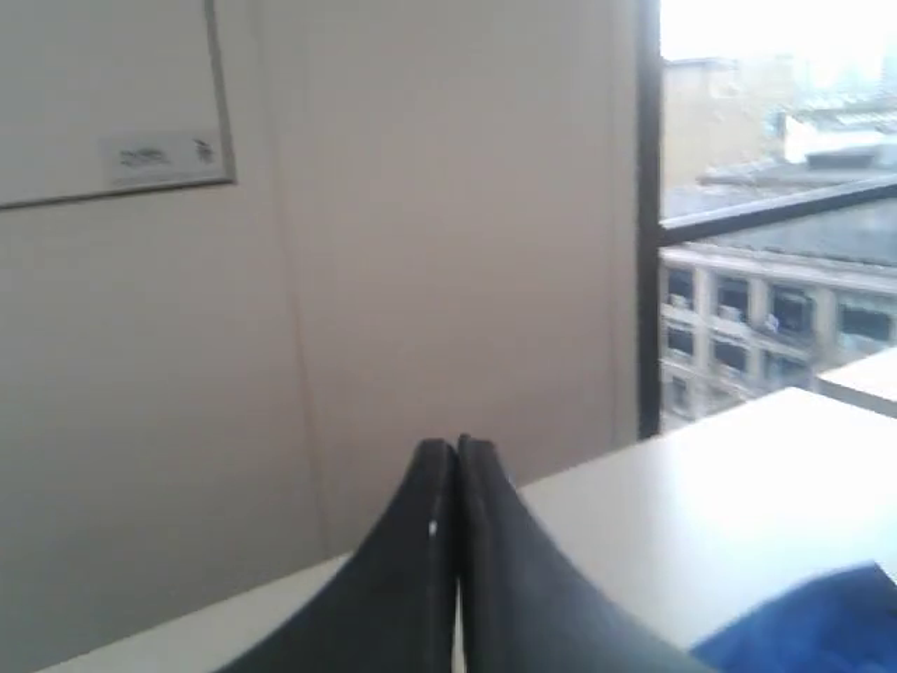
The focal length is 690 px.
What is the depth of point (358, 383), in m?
0.912
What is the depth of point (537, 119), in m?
0.976
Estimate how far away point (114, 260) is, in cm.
75.2
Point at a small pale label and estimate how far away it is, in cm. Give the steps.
Location: (138, 160)
Edges: (160, 133), (165, 184)
Apparent size = sqrt((165 - 160)^2 + (184 - 133)^2) = 51 px
True size ≈ 5.4 cm
Depth = focal length * true size / apparent size = 690 * 5.4 / 51 = 73.1 cm
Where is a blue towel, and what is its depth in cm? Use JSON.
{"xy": [833, 624], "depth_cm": 49.0}
